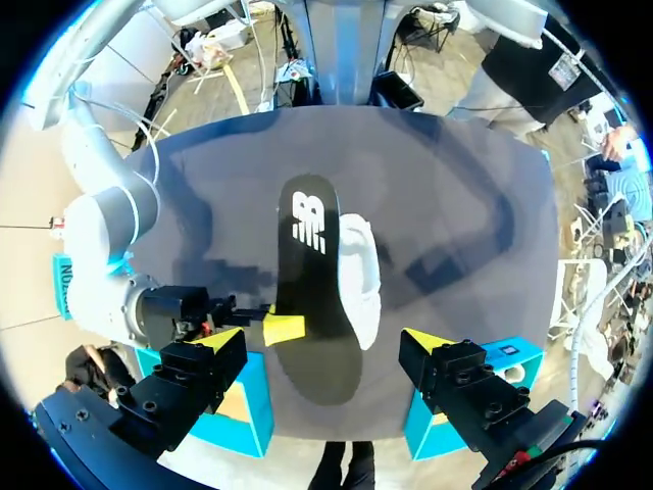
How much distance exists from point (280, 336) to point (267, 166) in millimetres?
425

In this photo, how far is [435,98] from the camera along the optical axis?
1162 mm

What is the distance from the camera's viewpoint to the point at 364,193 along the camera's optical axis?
0.473 metres

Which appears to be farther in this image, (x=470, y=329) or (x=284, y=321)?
(x=470, y=329)

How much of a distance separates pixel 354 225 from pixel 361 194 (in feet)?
0.484

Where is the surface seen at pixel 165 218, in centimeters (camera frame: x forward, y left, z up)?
(51.0, 47.1, 9.3)

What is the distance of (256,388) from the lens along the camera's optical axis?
1.361 ft

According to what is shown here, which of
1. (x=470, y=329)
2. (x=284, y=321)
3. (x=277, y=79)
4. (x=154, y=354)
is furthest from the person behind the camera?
(x=277, y=79)

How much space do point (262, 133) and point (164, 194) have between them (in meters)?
0.354

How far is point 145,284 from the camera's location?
0.193m

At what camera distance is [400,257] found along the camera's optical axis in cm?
46.8

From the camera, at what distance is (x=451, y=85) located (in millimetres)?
1153

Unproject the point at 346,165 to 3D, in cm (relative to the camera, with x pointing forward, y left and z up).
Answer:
(47.5, -5.1, 19.7)

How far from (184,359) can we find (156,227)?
65.6 cm

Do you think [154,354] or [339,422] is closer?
[154,354]

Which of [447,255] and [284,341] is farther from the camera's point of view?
[447,255]

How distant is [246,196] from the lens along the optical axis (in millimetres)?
491

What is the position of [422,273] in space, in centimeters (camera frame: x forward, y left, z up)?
(46.5, -22.9, -5.3)

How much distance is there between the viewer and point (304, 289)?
19.7 centimetres

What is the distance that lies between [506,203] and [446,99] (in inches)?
51.62

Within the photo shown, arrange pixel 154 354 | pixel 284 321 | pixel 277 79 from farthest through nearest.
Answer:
pixel 277 79, pixel 154 354, pixel 284 321

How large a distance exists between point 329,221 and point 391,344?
0.405 meters

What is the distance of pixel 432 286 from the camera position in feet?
1.521
